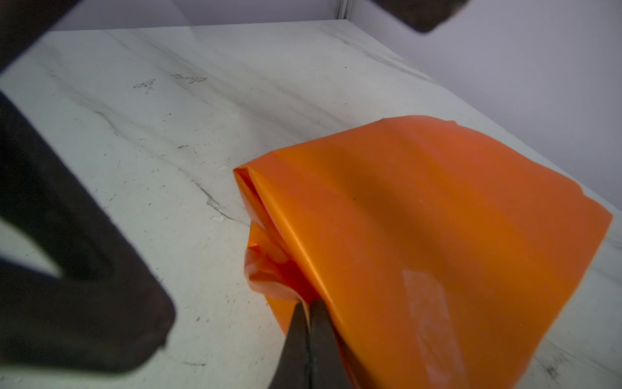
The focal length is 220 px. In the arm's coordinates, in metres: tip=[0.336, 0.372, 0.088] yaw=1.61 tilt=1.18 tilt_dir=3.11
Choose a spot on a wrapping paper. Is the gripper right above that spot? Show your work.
Wrapping paper: at (420, 218)
Where the gripper would land: (308, 314)
Gap right in the picture ≈ 0.058 m
Gap up in the picture ≈ 0.042 m
Picture right, in the arm's axes = (cos(yaw), sin(yaw)) = (cos(1.61), sin(1.61)) = (-0.039, 0.999)
Picture up, in the arm's axes = (-sin(yaw), cos(yaw)) = (-0.999, -0.039)
Move = gap right × picture right + gap up × picture up = 0.058 × (-0.039, 0.999) + 0.042 × (-0.999, -0.039) = (-0.044, 0.056) m
Target = tip + move = (0.336, 0.372) + (-0.044, 0.056) = (0.292, 0.428) m
Length of the move = √((-0.044)² + 0.056²) = 0.071 m
Lined up (within 0.02 m)? 0.071 ≥ 0.02, so no
